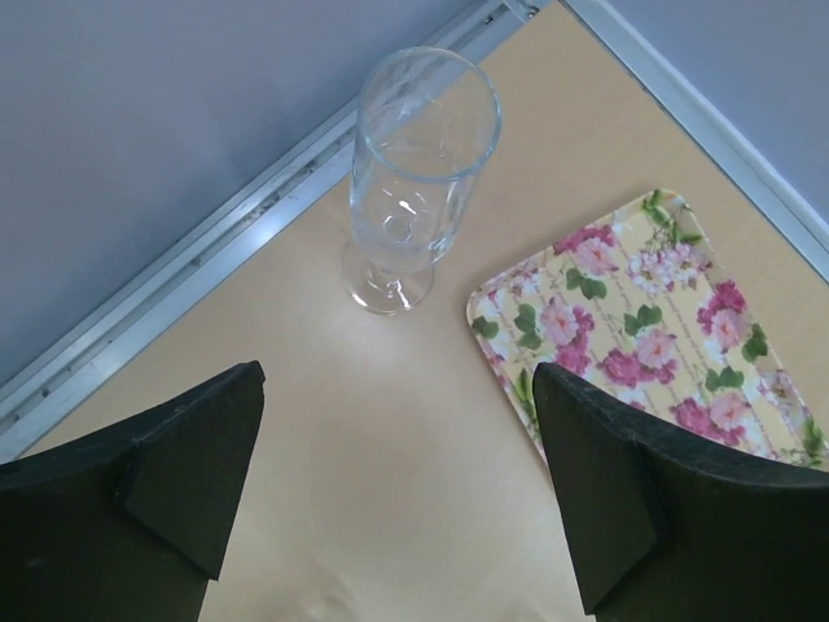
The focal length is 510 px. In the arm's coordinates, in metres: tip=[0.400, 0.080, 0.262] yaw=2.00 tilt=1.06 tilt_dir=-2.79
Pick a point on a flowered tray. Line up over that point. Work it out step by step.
Flowered tray: pixel (628, 301)
Going straight down, the gripper lands at: (366, 390)
Offset right in the image ≈ 0.212 m
Offset up in the image ≈ 0.072 m
Image right, in the arm's axes = (cos(yaw), sin(yaw)) = (cos(2.00), sin(2.00)) = (-0.416, 0.909)
Image up, in the arm's axes = (-sin(yaw), cos(yaw)) = (-0.909, -0.416)
Move = offset right × image right + offset up × image up = 0.212 × (-0.416, 0.909) + 0.072 × (-0.909, -0.416) = (-0.154, 0.163) m
Goal = tip + move = (0.400, 0.080) + (-0.154, 0.163) = (0.246, 0.243) m
Distance to move = √((-0.154)² + 0.163²) = 0.224 m
Lined up before moving (within 0.02 m)? 0.224 ≥ 0.02, so no
